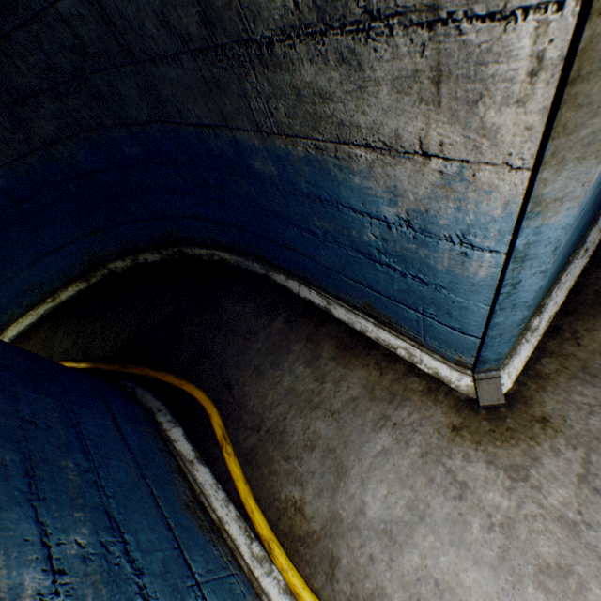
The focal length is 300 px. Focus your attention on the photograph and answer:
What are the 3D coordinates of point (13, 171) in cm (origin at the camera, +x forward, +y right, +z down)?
(306, -293, -132)

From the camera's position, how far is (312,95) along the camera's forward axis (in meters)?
1.06

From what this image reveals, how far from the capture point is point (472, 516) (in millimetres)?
1632

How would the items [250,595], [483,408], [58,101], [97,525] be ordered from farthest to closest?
[58,101] → [483,408] → [250,595] → [97,525]

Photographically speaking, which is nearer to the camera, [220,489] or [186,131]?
[186,131]

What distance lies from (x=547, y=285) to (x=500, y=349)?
0.41 m

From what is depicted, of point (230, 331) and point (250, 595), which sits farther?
point (230, 331)

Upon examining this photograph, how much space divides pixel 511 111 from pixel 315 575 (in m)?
2.29

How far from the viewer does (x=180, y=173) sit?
99.0 inches

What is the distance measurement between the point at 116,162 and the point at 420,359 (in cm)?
319

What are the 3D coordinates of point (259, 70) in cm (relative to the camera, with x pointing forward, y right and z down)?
(114, -15, -87)

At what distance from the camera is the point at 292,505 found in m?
1.94

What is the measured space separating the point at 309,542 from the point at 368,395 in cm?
95

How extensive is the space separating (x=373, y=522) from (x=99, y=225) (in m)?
4.12

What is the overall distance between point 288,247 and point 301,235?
357 mm

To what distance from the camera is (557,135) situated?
68cm

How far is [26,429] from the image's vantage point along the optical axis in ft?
4.46

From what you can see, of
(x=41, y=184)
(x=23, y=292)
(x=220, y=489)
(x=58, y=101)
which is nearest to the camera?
(x=220, y=489)

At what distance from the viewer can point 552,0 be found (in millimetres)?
537

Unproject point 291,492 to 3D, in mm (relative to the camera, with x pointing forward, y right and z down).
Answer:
(1987, -59, 1270)

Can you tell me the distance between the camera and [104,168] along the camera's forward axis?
2957 millimetres

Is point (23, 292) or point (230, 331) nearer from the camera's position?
point (230, 331)

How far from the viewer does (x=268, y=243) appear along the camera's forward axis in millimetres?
2590
